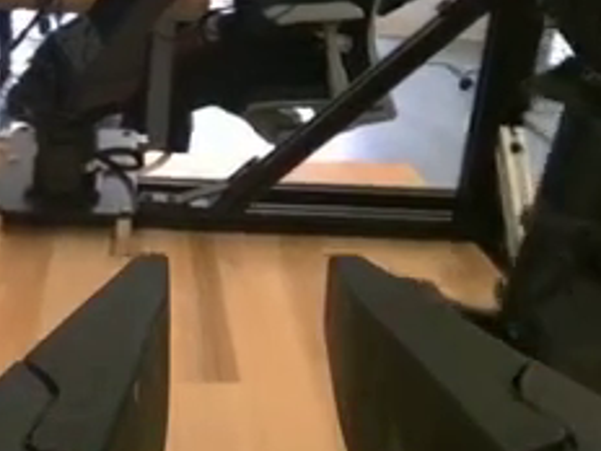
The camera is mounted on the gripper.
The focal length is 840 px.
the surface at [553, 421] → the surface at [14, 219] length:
66.5 centimetres.
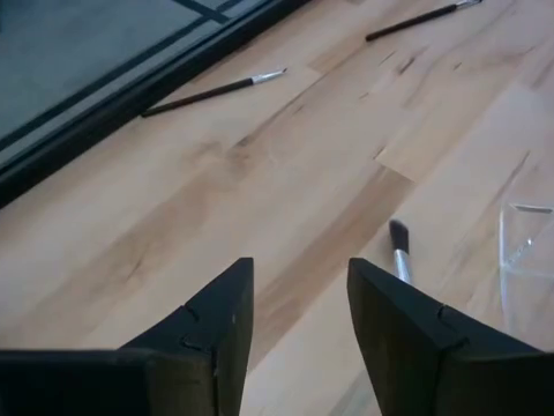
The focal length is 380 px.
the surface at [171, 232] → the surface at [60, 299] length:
8.3 centimetres.
